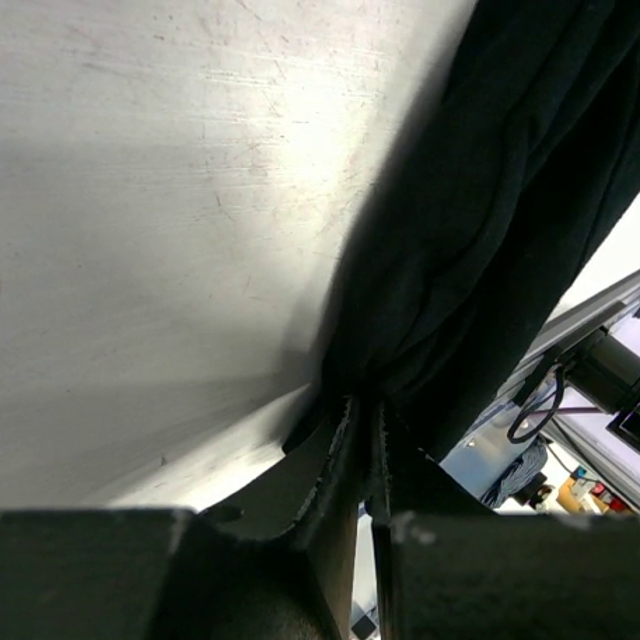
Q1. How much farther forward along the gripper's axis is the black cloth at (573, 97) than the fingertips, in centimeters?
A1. 4.1 centimeters

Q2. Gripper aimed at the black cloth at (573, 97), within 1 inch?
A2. no

